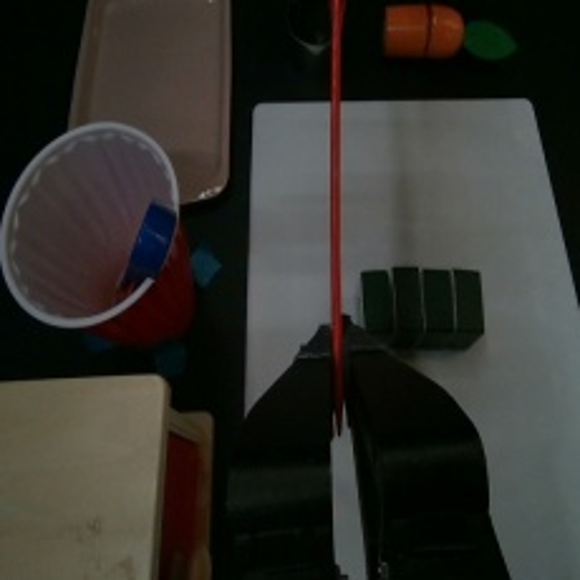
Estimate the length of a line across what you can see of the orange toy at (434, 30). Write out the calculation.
Physical size ≈ 7.6 cm
Edge pixels: (384, 30), (465, 30)
Apparent size = 465 - 384 = 81 px
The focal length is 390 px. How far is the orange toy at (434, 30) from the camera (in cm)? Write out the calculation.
Distance from the camera = focal length · physical size / apparent size = 390 · 7.6 / 81 = 36.6 cm
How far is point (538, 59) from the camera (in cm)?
38.6
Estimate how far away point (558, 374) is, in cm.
28.8
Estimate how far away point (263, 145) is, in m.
0.35
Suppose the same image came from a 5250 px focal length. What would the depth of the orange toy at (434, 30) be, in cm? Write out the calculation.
Distance from the camera = focal length · physical size / apparent size = 5250 · 7.6 / 81 = 492.6 cm
